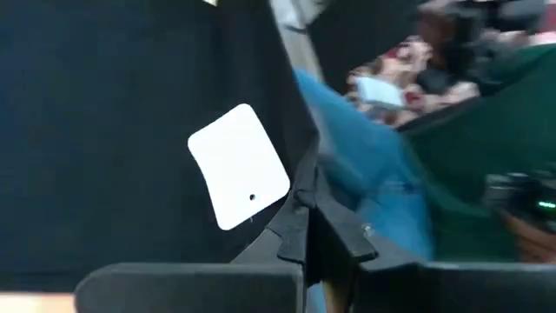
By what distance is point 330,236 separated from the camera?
7.5 cm

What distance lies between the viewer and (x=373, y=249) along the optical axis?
63 millimetres

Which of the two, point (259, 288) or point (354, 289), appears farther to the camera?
point (354, 289)

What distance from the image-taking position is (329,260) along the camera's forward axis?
77 millimetres

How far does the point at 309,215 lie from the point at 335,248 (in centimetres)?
1.8

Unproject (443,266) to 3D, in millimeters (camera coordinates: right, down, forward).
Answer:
(20, 13, 35)

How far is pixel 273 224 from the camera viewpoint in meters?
0.076

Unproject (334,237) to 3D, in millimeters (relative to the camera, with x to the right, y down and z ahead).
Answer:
(14, 20, 72)

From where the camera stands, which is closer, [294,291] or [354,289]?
[294,291]

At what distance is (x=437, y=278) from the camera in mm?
35

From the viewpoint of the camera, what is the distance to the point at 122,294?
36 millimetres

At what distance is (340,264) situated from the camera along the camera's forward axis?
0.222 feet

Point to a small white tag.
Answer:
(238, 165)

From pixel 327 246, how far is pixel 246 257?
0.091 feet

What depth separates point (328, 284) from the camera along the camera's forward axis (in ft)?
0.258
